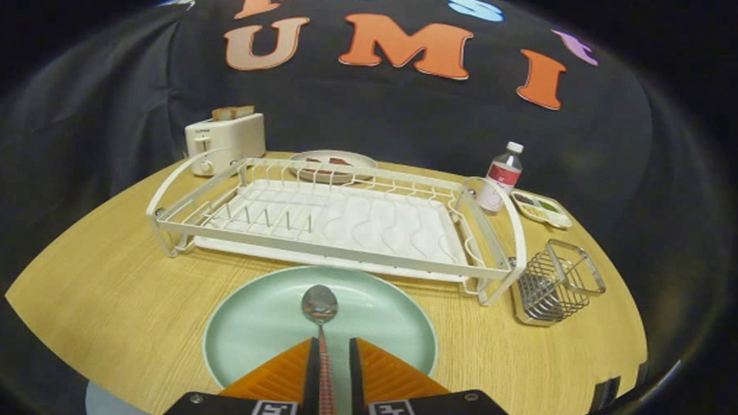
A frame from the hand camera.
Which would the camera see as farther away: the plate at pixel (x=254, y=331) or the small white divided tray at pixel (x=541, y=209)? The small white divided tray
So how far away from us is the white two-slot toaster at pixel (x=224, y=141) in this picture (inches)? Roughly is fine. 19 inches
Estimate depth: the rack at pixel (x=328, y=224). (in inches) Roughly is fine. 16 inches
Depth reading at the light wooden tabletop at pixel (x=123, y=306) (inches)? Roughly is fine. 8 inches
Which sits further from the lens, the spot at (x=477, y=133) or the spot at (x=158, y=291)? The spot at (x=477, y=133)
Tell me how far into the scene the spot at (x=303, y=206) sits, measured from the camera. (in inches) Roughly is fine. 17 inches
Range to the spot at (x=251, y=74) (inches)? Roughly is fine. 28 inches
